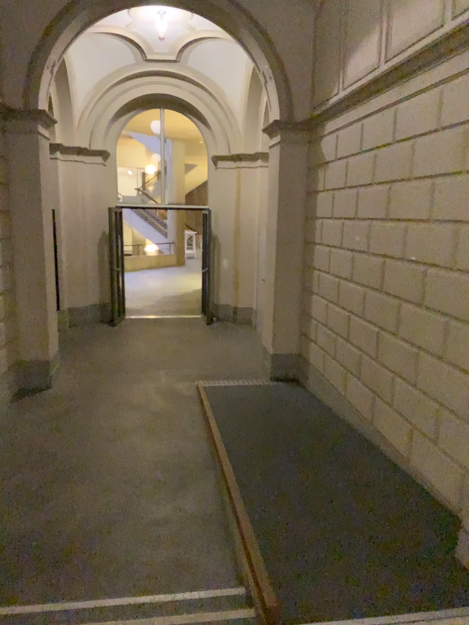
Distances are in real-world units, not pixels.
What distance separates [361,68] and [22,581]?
15.0 feet

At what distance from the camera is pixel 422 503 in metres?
3.21

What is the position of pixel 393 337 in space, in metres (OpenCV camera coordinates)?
(1.20, 0.24, 3.92)

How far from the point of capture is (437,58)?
3254mm

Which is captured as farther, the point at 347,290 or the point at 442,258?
the point at 347,290

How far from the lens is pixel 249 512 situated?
303 cm

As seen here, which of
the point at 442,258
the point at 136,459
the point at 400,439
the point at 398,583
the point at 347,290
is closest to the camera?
the point at 398,583

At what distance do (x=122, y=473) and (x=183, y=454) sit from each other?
0.57 m

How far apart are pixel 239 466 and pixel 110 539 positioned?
0.98 metres

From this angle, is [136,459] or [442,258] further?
[136,459]

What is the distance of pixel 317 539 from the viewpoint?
276cm

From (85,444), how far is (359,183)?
10.9ft

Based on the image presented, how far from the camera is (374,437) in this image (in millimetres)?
4281

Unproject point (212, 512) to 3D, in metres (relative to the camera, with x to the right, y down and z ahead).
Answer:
(-0.15, 1.44, 3.62)

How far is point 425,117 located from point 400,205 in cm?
62

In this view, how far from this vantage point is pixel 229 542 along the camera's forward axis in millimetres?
3258

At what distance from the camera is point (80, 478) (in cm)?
401

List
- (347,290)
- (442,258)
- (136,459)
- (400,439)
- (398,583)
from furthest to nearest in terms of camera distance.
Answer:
(347,290) > (136,459) > (400,439) > (442,258) > (398,583)

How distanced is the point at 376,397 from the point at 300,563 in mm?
1931

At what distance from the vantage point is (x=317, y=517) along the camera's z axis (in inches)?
118

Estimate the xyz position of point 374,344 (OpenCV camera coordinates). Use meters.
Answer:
(1.15, 0.32, 4.26)

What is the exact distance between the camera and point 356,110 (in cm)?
459
